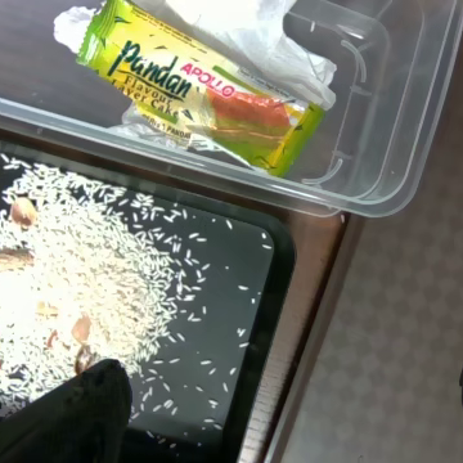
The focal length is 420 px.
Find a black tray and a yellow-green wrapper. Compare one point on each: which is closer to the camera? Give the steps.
Black tray: pixel (251, 264), depth ≈ 28.9 cm
Yellow-green wrapper: pixel (196, 94), depth ≈ 24.6 cm
Depths: 24.6 < 28.9
Answer: yellow-green wrapper
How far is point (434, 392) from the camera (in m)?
0.309
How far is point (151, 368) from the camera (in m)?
0.283
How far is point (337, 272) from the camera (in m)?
0.295
